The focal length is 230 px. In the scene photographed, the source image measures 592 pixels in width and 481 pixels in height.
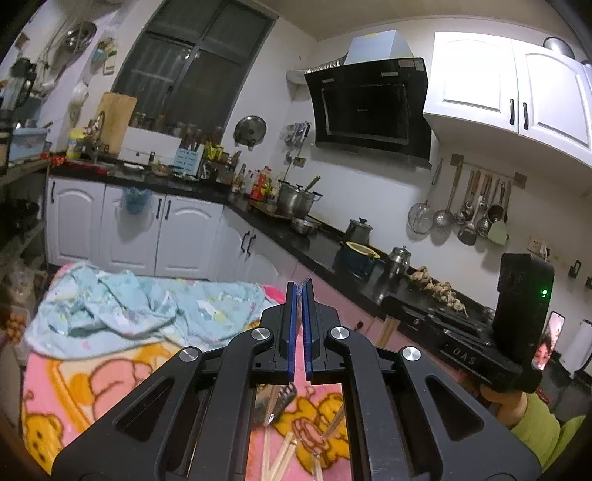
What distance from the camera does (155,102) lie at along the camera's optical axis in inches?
55.90

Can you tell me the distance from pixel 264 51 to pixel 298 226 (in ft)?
5.956

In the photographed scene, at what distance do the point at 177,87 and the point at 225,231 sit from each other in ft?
4.484

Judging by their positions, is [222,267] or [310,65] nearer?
[222,267]

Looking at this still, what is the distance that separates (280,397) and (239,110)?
206.7 centimetres

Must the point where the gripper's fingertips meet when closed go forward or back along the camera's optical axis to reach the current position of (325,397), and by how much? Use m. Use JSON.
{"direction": "forward", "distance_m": 0.286}

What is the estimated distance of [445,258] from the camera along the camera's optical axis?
0.933 m

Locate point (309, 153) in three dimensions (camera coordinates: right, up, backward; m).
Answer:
(0.114, 0.656, -1.749)

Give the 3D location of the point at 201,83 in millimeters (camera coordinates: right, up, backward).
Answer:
(-834, 1342, -1557)

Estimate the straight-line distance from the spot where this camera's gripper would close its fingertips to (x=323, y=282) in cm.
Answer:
67.2

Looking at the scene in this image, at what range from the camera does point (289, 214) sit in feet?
4.397

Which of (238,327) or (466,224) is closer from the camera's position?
(238,327)

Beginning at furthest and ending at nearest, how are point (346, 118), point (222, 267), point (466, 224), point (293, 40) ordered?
1. point (293, 40)
2. point (222, 267)
3. point (346, 118)
4. point (466, 224)

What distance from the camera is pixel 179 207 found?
1.287 m

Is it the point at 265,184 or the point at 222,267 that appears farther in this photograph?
the point at 265,184

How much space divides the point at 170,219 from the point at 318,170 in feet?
3.608

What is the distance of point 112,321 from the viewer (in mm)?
350

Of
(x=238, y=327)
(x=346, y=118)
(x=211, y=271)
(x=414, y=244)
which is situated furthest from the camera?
(x=211, y=271)

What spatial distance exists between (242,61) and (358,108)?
134.0cm

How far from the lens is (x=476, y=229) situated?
0.812 metres

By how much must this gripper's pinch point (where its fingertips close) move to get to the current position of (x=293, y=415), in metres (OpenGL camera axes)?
(-0.004, -0.323, -0.219)

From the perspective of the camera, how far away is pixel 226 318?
0.554 meters

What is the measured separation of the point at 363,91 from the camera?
1065 millimetres

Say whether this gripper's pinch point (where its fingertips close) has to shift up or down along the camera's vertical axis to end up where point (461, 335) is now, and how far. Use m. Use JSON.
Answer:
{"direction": "down", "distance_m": 0.041}

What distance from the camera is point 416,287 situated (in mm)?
868

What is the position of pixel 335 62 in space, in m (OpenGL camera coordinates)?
(0.313, 1.373, -1.412)

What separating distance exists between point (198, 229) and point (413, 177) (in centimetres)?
135.3
